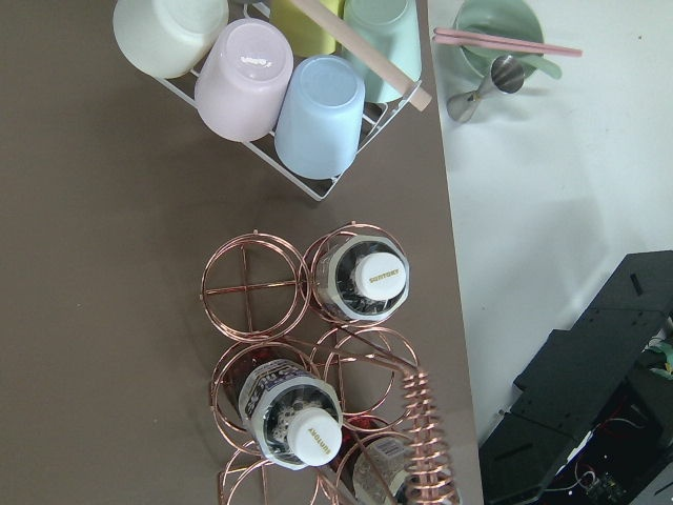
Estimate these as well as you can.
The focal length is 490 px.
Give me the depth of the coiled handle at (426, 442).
9.7in.
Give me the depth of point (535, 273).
27.7in.
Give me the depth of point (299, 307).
20.1in.
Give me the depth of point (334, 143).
15.6in.
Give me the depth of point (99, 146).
18.7in.
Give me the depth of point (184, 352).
18.9in.
